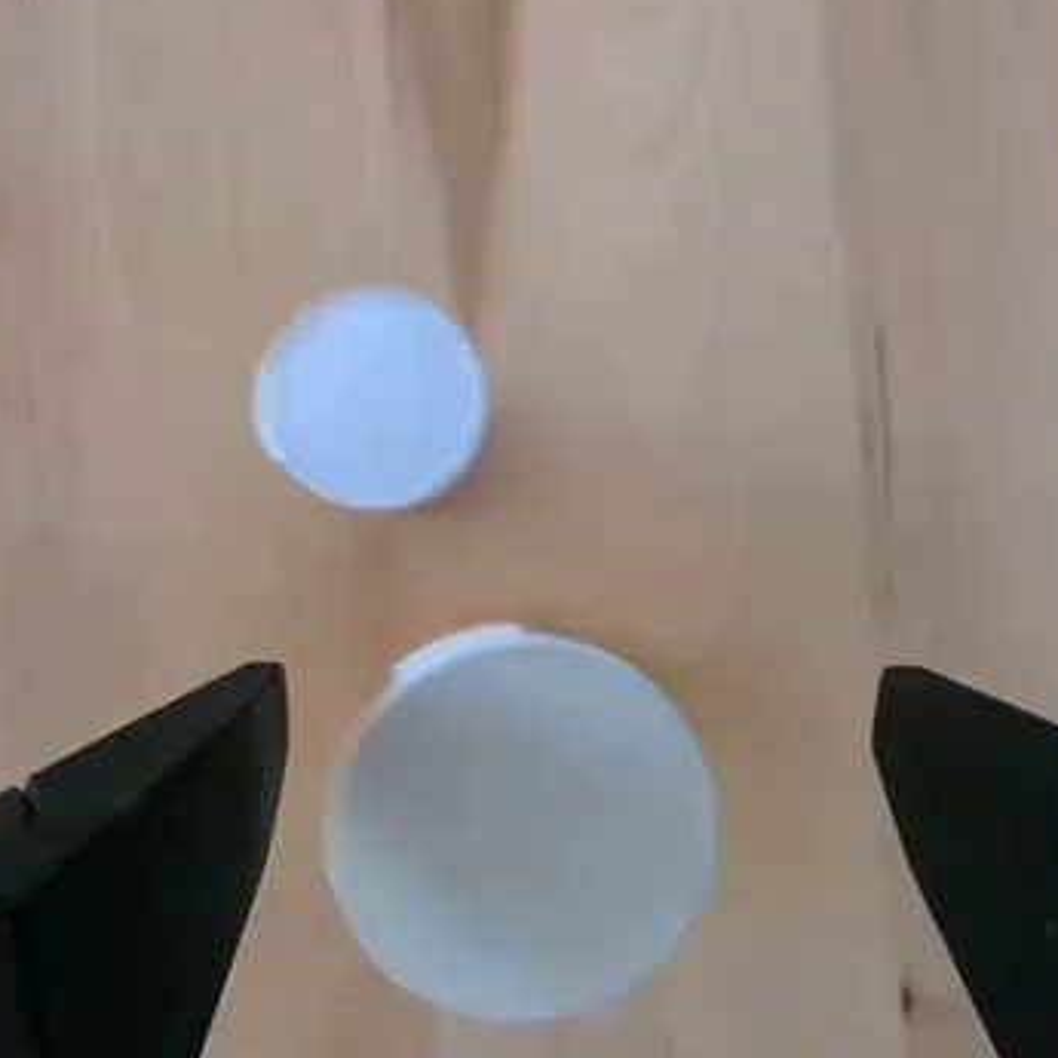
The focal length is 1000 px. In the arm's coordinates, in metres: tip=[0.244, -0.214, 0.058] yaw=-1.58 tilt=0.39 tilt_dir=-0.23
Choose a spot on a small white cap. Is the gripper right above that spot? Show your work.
Small white cap: pixel (369, 397)
Going straight down, the gripper lands at: (581, 696)
Offset right in the image ≈ -0.026 m
Offset up in the image ≈ 0.037 m
Image right, in the arm's axes = (cos(yaw), sin(yaw)) = (cos(-1.58), sin(-1.58)) = (-0.009, -1.000)
Image up, in the arm's axes = (-sin(yaw), cos(yaw)) = (1.000, -0.009)
Move = offset right × image right + offset up × image up = -0.026 × (-0.009, -1.000) + 0.037 × (1.000, -0.009) = (0.037, 0.026) m
New position = tip + move = (0.244, -0.214) + (0.037, 0.026) = (0.281, -0.188) m
Length of the move = √(0.037² + 0.026²) = 0.045 m
Lined up (within 0.02 m)? 0.045 ≥ 0.02, so no
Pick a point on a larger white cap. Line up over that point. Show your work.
Larger white cap: pixel (522, 817)
Going straight down, the gripper lands at: (581, 696)
Offset right in the image ≈ -0.008 m
Offset up in the image ≈ -0.015 m
Image right, in the arm's axes = (cos(yaw), sin(yaw)) = (cos(-1.58), sin(-1.58)) = (-0.009, -1.000)
Image up, in the arm's axes = (-sin(yaw), cos(yaw)) = (1.000, -0.009)
Move = offset right × image right + offset up × image up = -0.008 × (-0.009, -1.000) + (-0.015) × (1.000, -0.009) = (-0.015, 0.008) m
New position = tip + move = (0.244, -0.214) + (-0.015, 0.008) = (0.229, -0.206) m
Length of the move = √((-0.015)² + 0.008²) = 0.017 m
Lined up to begin with (within 0.02 m)? 0.017 < 0.02, so yes
